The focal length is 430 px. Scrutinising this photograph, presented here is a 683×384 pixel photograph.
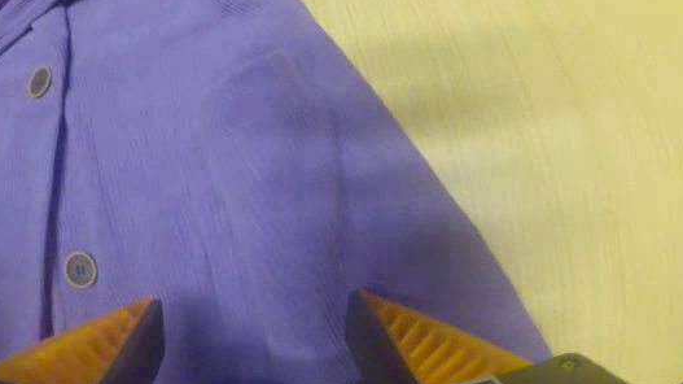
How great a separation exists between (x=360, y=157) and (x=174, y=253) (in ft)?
0.32

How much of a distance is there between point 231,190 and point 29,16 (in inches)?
8.41

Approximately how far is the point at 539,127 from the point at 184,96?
169mm

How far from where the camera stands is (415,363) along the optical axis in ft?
0.35

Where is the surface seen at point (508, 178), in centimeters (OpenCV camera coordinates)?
(7.2, -0.4, 16.9)

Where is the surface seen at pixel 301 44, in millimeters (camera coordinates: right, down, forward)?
(-17, -75, 178)

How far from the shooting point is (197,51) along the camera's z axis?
191mm

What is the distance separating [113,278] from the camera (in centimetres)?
17.9

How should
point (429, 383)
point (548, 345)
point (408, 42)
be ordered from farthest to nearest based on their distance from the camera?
point (408, 42) → point (548, 345) → point (429, 383)

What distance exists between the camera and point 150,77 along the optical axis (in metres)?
0.19

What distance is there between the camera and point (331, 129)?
0.565ft

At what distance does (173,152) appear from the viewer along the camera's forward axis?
186mm

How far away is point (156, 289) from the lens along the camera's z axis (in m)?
0.18

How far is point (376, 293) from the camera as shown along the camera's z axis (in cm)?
16.2

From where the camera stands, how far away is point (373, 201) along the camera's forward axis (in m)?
0.17

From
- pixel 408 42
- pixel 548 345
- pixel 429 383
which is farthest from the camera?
pixel 408 42

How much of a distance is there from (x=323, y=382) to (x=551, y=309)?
3.93 inches

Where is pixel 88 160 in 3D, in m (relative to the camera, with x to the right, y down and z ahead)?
(-0.132, -0.015, 0.190)

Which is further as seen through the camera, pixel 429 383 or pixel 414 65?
pixel 414 65

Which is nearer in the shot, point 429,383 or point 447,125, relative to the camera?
point 429,383

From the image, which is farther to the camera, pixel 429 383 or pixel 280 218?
pixel 280 218

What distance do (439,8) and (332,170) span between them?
0.349 ft

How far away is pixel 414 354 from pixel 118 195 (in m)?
0.16
